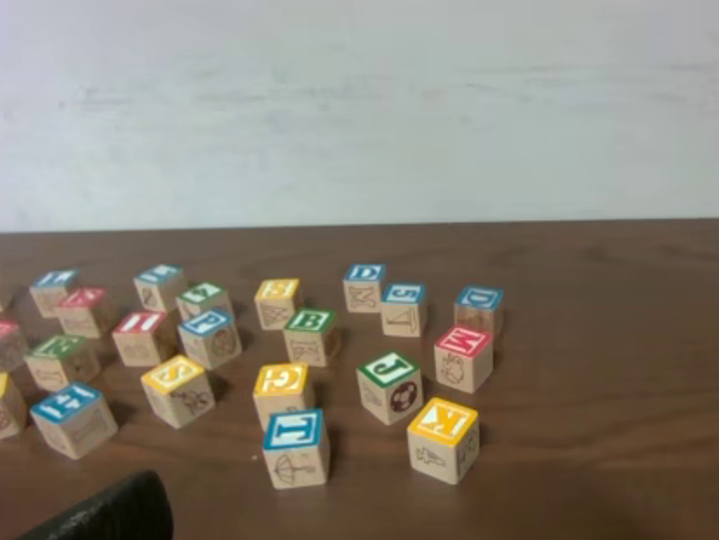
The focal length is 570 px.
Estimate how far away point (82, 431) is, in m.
0.336
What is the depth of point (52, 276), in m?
0.485
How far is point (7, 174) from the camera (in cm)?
62.7
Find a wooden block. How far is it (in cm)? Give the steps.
Pixel: (388, 379)
Edge pixels: (362, 402), (419, 373)
Size in the image = sqrt((419 - 362)^2 + (402 - 373)^2) = 64 px
Real size ≈ 4.2 cm
Depth = focal length * real size / size in the image = 570 * 4.2 / 64 = 37.4 cm
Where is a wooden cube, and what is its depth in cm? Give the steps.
Pixel: (296, 440)
Edge pixels: (291, 412), (301, 487)
Size in the image = sqrt((301 - 291)^2 + (487 - 412)^2) = 76 px
Real size ≈ 4.2 cm
Depth = focal length * real size / size in the image = 570 * 4.2 / 76 = 31.5 cm
